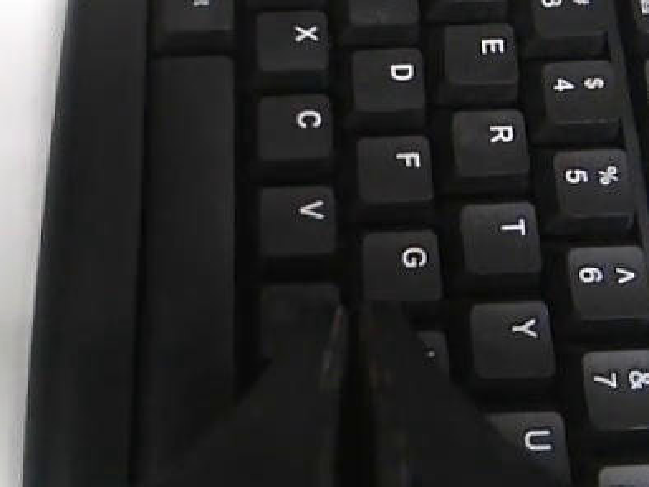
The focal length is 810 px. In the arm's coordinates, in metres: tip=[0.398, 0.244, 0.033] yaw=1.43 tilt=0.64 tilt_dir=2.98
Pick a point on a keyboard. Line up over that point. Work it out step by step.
Keyboard: pixel (418, 60)
Spot straight below the gripper: (345, 405)
Gap right in the image: about 0.015 m
Gap up in the image: about 0.068 m
Image right, in the arm's axes = (cos(yaw), sin(yaw)) = (cos(1.43), sin(1.43)) = (0.140, 0.990)
Image up, in the arm's axes = (-sin(yaw), cos(yaw)) = (-0.990, 0.140)
Move = gap right * image right + gap up * image up = 0.015 * (0.140, 0.990) + 0.068 * (-0.990, 0.140) = (-0.065, 0.024) m
Target = tip + move = (0.398, 0.244) + (-0.065, 0.024) = (0.333, 0.268) m
Length of the move = sqrt((-0.065)^2 + 0.024^2) = 0.069 m
Lined up before the move (within 0.02 m)? 0.069 >= 0.02, so no
